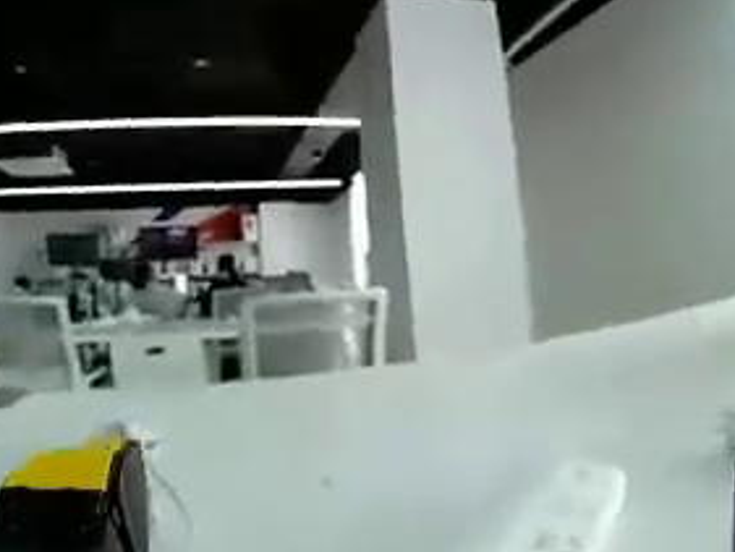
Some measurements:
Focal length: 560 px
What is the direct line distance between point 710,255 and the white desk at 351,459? 2.49 m.
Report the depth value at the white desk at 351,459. 0.47 m.
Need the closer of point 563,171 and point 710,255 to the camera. Point 710,255.
